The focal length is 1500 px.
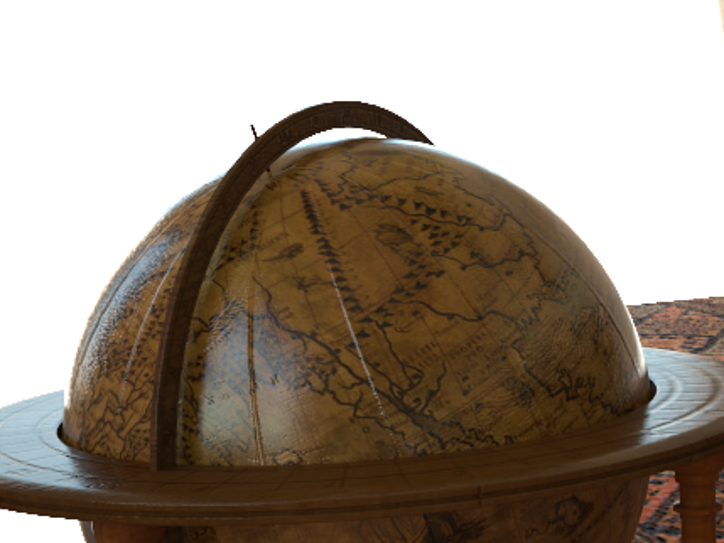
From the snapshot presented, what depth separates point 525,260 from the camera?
2062 millimetres

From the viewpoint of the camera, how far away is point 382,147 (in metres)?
2.21

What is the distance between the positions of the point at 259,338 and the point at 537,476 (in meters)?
0.42

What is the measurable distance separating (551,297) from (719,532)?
307 cm

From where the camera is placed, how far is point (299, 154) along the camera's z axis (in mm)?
2197

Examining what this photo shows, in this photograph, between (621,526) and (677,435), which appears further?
(621,526)

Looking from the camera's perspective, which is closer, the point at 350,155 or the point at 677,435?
the point at 677,435

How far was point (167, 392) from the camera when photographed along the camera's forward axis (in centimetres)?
194

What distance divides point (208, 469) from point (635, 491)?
25.2 inches

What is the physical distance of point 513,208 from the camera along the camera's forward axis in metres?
2.14

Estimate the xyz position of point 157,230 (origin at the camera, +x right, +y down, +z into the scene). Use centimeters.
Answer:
(-29, -6, 219)

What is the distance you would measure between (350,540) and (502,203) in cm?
54

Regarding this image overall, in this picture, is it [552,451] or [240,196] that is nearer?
[552,451]

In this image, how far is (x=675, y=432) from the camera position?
1.92 meters

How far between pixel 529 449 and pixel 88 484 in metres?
0.55

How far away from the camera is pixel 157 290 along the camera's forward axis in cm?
207

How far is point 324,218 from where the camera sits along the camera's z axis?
6.68 feet

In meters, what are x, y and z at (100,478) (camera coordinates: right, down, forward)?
(-0.33, 0.26, 1.91)

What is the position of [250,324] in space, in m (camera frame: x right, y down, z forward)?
(-0.14, 0.07, 1.97)

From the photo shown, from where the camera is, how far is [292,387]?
1.92m

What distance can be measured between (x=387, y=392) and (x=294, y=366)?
4.9 inches
